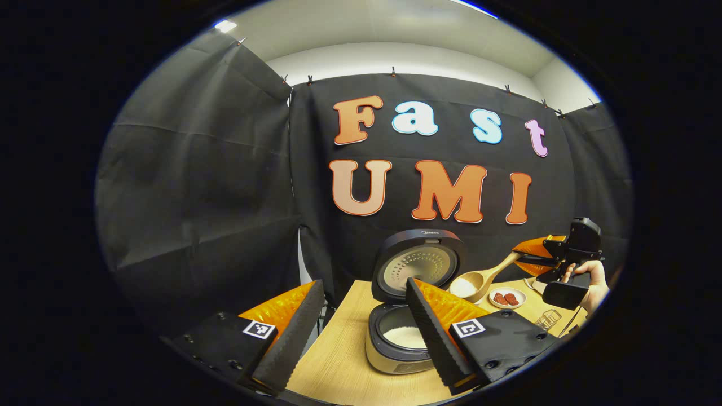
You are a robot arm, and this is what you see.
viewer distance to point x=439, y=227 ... 79.3 centimetres
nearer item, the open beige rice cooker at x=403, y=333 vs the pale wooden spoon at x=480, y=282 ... The pale wooden spoon
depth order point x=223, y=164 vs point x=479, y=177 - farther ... Point x=479, y=177
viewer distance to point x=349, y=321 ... 50.8 centimetres
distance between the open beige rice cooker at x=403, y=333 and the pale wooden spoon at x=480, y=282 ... 28.7 centimetres
